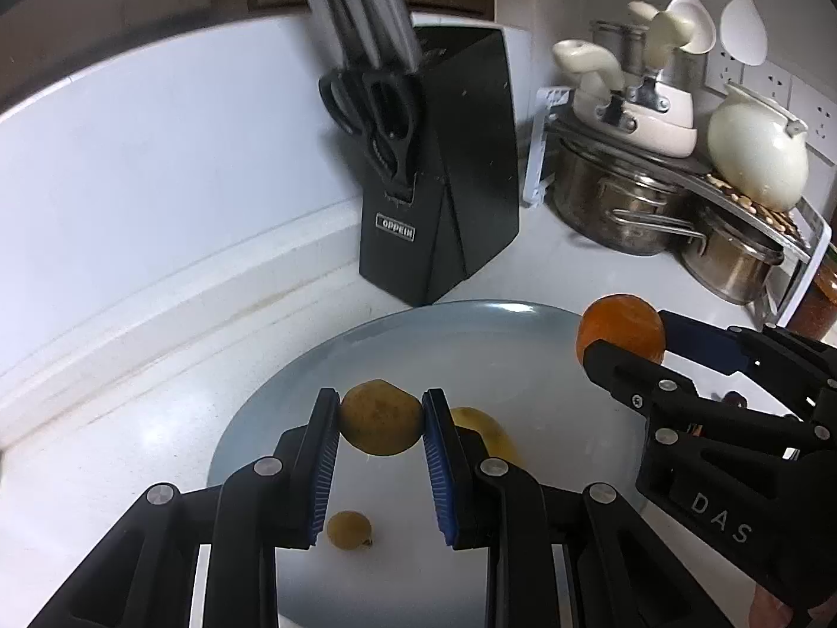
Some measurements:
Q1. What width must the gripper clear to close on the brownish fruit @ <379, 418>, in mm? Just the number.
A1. 27

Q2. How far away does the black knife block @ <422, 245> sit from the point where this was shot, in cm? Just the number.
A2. 28.2

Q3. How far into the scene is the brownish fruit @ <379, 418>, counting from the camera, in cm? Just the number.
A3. 10.8

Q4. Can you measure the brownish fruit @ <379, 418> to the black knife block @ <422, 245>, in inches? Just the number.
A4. 7.7

